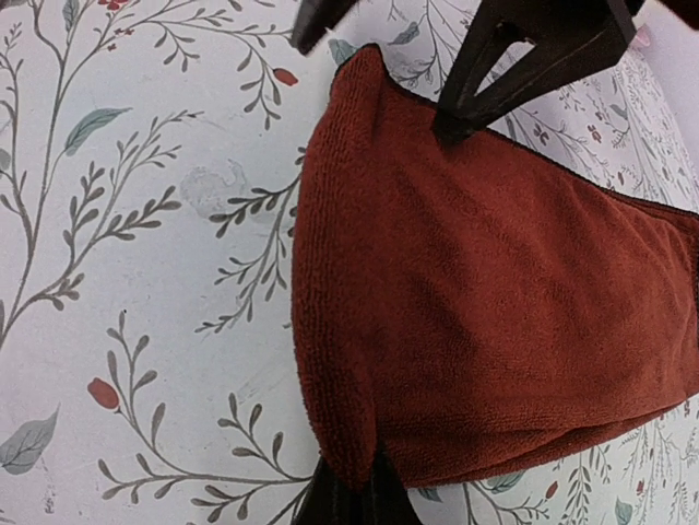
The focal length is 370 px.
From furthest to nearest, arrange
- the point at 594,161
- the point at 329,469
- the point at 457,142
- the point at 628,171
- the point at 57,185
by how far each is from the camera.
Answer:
the point at 628,171 > the point at 594,161 > the point at 457,142 > the point at 57,185 > the point at 329,469

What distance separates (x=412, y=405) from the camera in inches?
4.36

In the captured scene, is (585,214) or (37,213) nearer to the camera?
(37,213)

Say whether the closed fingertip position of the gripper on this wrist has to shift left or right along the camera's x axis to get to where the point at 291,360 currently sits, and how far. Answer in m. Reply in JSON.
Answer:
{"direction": "left", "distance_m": 0.020}

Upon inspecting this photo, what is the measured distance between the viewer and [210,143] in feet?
0.39

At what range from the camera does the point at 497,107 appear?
0.388 feet

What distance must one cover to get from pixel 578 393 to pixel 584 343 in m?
0.02

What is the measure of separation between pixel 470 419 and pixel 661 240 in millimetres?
214

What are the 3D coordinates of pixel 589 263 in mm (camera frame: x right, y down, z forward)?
(121, 1, 163)

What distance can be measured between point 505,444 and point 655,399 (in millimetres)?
128

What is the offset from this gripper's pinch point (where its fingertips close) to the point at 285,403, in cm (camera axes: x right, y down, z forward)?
(-2.1, -0.9, 1.3)

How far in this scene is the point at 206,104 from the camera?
123 millimetres

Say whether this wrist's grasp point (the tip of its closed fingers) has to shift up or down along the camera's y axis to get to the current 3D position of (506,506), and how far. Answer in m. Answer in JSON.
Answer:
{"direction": "down", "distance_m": 0.051}

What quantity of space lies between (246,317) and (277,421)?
3.3 cm

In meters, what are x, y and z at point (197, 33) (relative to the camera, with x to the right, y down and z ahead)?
(-0.066, -0.097, 0.129)

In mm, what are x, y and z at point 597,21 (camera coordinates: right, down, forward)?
(83, -80, 88)

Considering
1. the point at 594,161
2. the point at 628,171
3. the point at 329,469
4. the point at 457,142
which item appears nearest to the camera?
the point at 329,469

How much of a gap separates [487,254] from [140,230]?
0.409 ft

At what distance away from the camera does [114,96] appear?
0.361 ft

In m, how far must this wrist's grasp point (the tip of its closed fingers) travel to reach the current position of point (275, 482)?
0.03

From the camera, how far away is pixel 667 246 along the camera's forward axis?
0.681 feet

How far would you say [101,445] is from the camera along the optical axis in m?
0.08

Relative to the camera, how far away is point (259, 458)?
0.325 ft

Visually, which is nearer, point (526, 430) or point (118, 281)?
point (118, 281)

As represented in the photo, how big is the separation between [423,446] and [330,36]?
175 millimetres

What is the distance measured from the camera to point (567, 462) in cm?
14.0

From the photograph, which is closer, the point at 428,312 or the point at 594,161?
the point at 428,312
